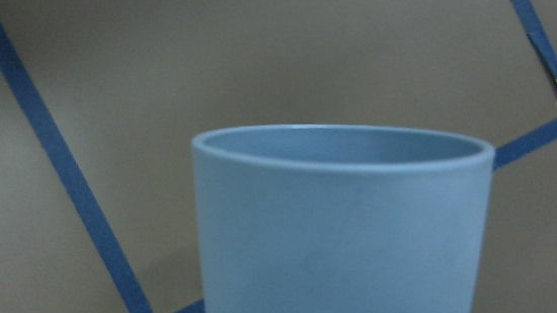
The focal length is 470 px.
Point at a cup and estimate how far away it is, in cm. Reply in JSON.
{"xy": [342, 231], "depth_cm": 11.3}
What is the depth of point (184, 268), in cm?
22.7
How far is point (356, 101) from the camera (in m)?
0.234
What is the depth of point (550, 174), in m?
0.244
